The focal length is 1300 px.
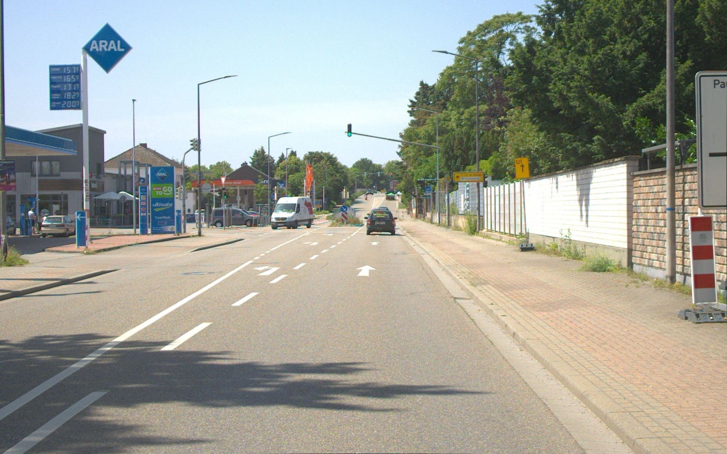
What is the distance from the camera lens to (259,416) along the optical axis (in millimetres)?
9379

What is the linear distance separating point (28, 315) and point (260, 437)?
1150cm

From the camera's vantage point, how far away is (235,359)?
41.9 ft

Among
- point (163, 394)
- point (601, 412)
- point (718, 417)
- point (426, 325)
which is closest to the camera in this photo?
point (718, 417)

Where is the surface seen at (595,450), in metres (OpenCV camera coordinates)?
(1.48, 1.43, 8.18)

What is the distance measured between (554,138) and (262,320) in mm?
18405

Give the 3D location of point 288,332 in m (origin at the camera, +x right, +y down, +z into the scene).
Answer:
(-0.87, 1.31, 15.54)

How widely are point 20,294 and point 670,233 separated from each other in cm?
1188

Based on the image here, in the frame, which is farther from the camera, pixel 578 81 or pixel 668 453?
pixel 578 81

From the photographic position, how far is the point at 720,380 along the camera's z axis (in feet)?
34.9

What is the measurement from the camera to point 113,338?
15.1 metres

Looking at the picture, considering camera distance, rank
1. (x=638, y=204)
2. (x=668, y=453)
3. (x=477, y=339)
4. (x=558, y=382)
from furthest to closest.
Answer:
(x=638, y=204), (x=477, y=339), (x=558, y=382), (x=668, y=453)

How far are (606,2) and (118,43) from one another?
2739 cm

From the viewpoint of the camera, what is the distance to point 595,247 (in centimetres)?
3108

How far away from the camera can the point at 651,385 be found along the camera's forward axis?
10.6m

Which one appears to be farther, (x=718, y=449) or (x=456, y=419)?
(x=456, y=419)

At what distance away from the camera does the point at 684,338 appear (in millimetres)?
13925

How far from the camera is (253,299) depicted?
21.2 metres

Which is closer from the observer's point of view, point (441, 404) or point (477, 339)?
point (441, 404)

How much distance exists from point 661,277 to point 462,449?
1684cm

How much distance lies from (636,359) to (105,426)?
17.9ft

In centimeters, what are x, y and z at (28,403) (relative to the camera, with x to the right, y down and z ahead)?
(-255, 138, 995)

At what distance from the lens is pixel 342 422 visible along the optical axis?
907 cm
